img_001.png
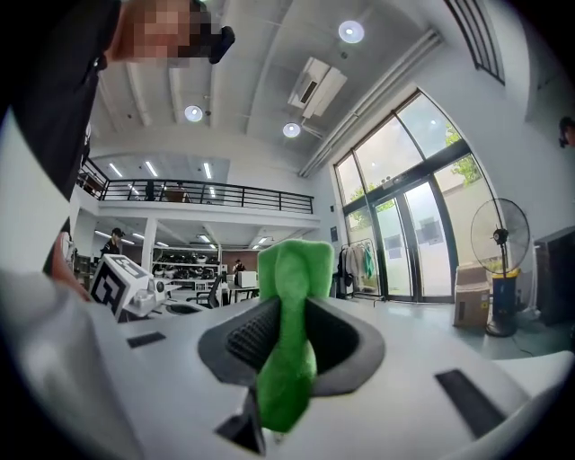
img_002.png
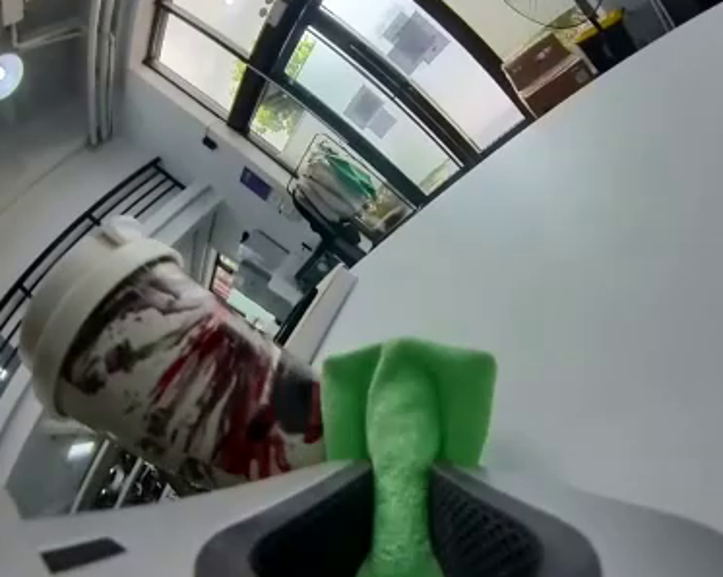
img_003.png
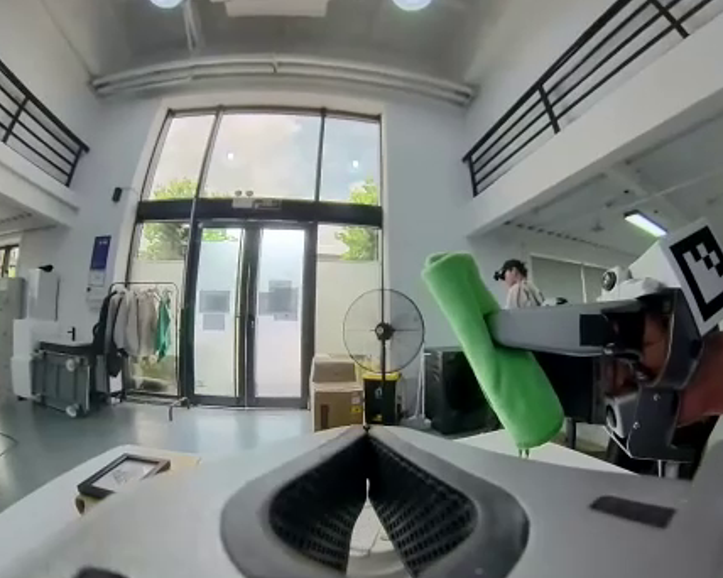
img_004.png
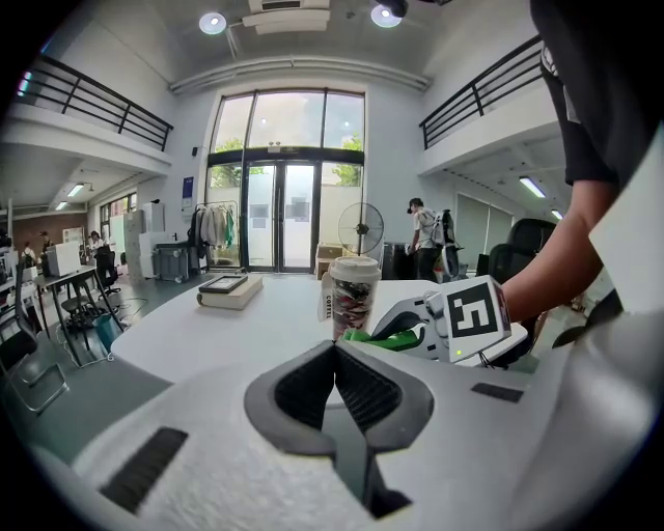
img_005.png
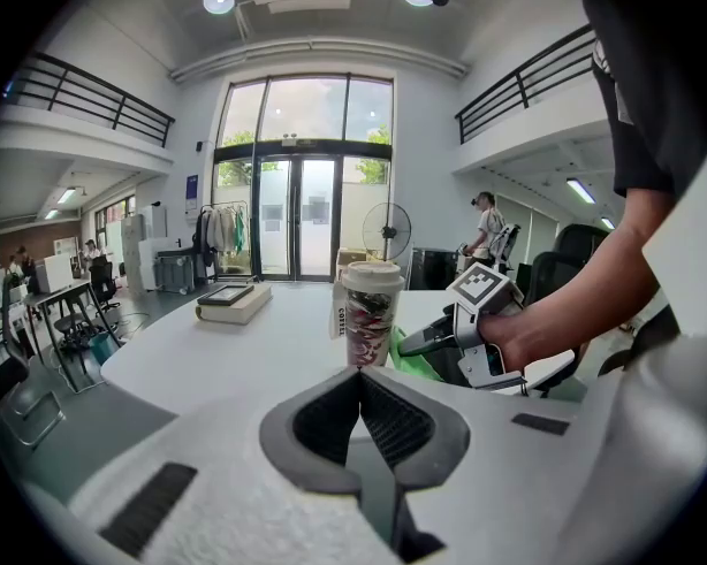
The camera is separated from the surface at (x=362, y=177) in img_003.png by 3.69 m.
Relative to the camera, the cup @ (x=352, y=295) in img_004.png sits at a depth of 0.25 m.
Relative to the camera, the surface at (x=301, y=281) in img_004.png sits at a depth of 0.73 m.
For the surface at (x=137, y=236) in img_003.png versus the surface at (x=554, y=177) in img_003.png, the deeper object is the surface at (x=137, y=236) in img_003.png.
